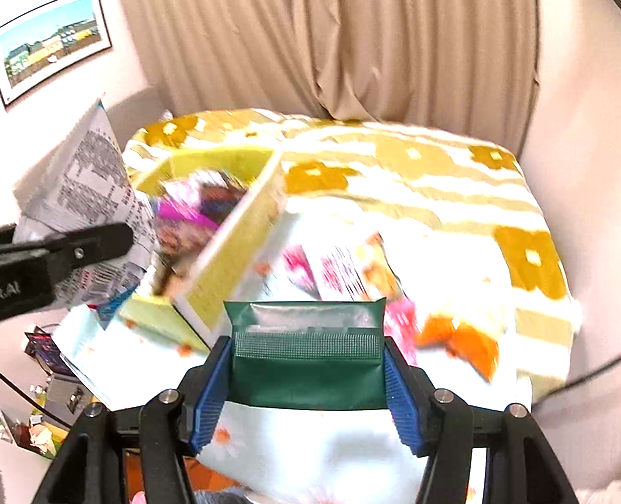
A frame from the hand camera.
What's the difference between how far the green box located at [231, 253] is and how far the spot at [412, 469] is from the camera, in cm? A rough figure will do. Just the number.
12

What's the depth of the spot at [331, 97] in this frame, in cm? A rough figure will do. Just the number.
111

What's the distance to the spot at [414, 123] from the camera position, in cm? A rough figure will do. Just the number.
122

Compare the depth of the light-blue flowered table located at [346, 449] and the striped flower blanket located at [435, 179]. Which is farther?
striped flower blanket

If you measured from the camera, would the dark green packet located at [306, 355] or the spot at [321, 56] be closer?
dark green packet located at [306, 355]

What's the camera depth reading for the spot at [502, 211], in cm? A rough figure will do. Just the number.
68

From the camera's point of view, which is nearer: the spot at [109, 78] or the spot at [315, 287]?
spot at [315, 287]

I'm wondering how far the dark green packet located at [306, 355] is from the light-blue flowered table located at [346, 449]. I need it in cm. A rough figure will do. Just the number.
21

